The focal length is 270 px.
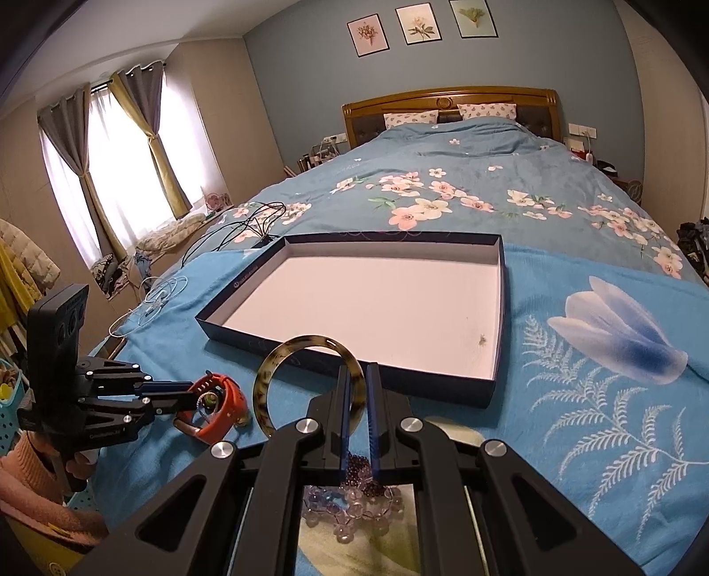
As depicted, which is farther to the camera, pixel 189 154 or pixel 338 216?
pixel 189 154

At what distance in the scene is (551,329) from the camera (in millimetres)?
183

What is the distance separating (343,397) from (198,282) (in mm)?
439

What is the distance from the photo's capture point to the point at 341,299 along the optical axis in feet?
0.929

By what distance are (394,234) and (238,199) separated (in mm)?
2515

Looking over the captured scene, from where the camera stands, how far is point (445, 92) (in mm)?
1523

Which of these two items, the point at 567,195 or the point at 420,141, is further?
the point at 420,141

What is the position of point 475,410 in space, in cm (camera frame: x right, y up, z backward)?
(7.7, -6.7, -15.6)

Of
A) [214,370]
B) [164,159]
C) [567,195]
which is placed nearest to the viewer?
[214,370]

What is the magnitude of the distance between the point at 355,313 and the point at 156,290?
18.25 inches

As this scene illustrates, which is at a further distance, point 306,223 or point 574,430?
point 306,223

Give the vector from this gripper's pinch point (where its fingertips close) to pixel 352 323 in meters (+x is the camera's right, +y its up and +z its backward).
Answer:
(-0.005, 0.022, -0.122)

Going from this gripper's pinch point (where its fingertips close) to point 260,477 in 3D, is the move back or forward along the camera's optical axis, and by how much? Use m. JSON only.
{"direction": "back", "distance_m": 0.076}

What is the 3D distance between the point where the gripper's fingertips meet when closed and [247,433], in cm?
11.6

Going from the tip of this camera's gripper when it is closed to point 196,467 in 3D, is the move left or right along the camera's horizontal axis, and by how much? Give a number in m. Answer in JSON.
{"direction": "left", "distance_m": 0.044}

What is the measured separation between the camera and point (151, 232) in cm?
189.0

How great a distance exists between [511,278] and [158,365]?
41.4 cm

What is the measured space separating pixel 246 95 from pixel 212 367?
301.4 cm

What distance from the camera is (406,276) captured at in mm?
287

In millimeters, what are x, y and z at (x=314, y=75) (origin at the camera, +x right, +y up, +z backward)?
(-386, 2167, -1842)

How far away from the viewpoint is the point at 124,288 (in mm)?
1493

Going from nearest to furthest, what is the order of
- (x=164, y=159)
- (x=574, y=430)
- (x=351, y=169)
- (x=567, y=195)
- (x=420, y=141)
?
(x=574, y=430) → (x=567, y=195) → (x=351, y=169) → (x=420, y=141) → (x=164, y=159)

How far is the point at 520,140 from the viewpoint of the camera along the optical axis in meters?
1.187

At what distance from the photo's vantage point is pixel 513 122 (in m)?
1.268

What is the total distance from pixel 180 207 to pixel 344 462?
275.2cm

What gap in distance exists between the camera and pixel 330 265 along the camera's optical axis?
0.343 m

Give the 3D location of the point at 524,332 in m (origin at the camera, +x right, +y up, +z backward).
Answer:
(0.138, -0.021, -0.191)
